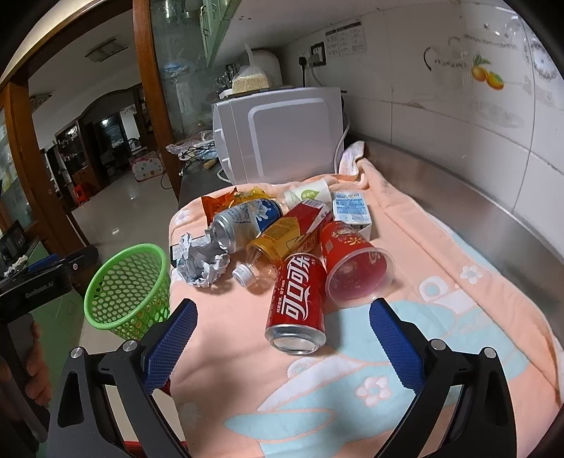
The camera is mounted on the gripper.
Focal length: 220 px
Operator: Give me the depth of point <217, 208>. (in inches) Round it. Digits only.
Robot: 16
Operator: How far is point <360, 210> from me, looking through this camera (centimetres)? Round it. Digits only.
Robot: 36
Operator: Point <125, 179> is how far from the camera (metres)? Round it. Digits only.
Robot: 3.91
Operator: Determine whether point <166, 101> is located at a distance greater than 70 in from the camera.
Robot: nope
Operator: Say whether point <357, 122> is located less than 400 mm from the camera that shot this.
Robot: nope
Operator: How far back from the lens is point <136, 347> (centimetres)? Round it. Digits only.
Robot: 6
